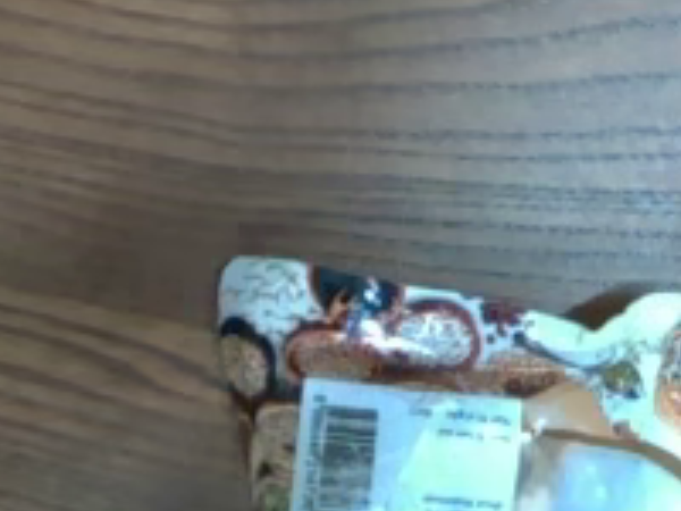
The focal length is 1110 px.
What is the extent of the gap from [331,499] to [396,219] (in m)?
0.070

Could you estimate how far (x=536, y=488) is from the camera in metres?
0.255

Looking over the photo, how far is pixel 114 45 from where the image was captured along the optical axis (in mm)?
279

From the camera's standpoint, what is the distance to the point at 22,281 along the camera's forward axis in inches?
11.15

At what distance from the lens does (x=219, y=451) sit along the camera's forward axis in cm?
28.2

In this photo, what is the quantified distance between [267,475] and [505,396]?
58 mm

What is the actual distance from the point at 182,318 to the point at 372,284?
5.2 centimetres

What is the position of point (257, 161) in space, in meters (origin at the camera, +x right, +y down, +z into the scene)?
(-0.021, -0.024, 0.278)

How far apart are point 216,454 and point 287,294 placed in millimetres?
49

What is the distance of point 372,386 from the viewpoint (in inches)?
9.87

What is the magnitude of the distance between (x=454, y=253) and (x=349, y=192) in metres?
0.030

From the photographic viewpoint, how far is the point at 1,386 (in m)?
0.285

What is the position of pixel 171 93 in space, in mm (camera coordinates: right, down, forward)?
(-43, -41, 278)

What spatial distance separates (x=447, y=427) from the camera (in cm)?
24.3

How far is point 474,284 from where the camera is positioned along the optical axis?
27.6cm

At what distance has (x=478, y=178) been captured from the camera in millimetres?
275

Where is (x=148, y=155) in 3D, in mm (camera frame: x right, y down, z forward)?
(-49, -26, 279)

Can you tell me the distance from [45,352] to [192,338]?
37mm
